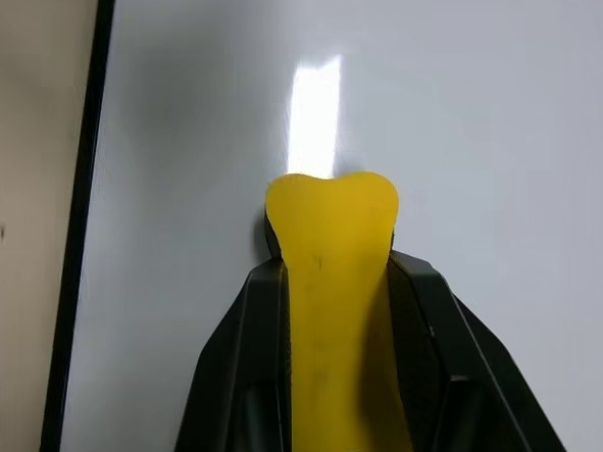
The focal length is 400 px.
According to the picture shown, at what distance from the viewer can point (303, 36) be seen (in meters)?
0.13

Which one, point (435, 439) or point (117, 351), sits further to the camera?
point (117, 351)

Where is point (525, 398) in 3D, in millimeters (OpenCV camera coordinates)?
(34, 26, 61)

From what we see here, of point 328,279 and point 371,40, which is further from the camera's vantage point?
point 371,40

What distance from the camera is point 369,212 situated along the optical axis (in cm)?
9.9

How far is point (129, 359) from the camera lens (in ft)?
0.35

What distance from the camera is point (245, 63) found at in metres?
0.12

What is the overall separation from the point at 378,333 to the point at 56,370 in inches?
3.34

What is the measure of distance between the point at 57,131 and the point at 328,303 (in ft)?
0.29

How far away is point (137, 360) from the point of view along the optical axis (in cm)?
10.7

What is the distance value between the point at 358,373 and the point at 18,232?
9.4 cm

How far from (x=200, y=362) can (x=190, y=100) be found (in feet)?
0.27

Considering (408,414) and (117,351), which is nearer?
(408,414)

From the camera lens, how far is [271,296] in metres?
0.08

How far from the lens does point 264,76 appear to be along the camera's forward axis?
12.5 centimetres

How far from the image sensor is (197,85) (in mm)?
119

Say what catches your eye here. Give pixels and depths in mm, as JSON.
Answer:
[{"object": "eraser", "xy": [337, 295], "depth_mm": 91}]

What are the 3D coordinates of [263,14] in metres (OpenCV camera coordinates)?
(-0.012, -0.067, 0.127)
